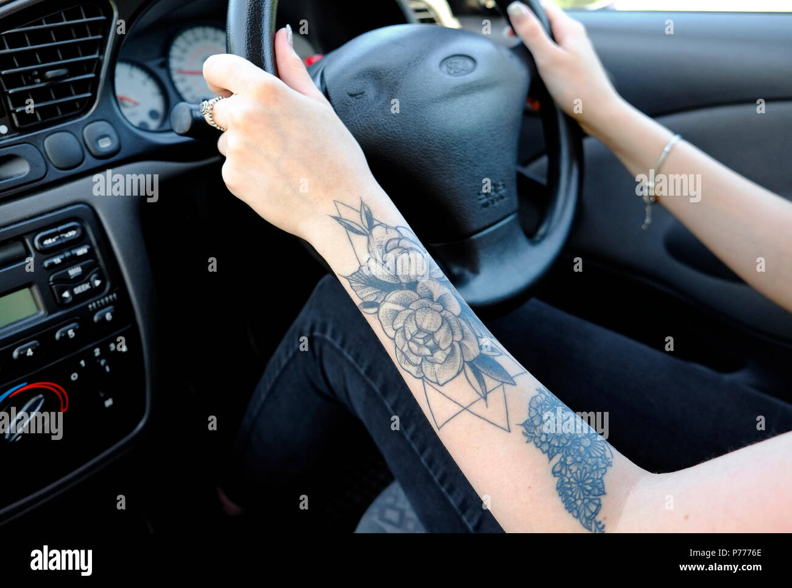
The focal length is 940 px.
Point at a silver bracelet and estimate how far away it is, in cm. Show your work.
Pixel: (650, 184)
Edge pixels: (641, 227), (675, 134)
Span in pixels = sqrt((675 - 641)^2 + (227 - 134)^2) = 99 px
True span ≈ 7.5 cm
Distance = focal length * true span / span in pixels = 940 * 7.5 / 99 = 71.2 cm
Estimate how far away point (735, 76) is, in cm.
77.7
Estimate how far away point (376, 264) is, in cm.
49.8
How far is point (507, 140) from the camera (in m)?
0.663
